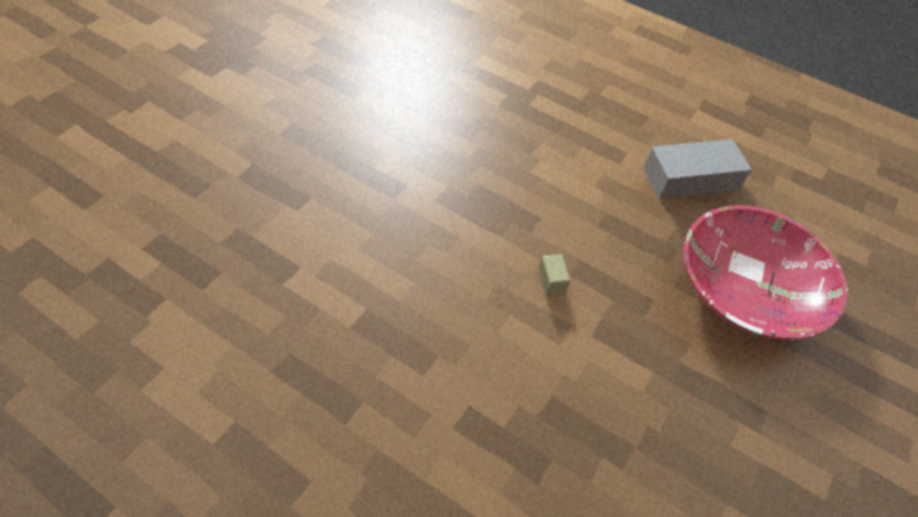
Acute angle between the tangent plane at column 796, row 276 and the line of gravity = 58 degrees
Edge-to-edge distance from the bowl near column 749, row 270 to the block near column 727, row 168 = 0.046 meters
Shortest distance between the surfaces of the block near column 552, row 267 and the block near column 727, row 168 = 0.143 meters
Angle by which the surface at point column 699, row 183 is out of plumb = 1 degree
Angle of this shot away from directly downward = 36 degrees
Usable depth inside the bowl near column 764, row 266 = 0.029 meters
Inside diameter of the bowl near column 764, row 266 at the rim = 0.133 meters
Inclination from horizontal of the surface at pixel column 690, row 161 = 0 degrees
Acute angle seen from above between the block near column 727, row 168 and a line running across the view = 11 degrees
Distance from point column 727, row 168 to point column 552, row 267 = 0.221 meters
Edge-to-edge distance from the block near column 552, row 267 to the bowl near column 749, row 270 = 0.101 meters
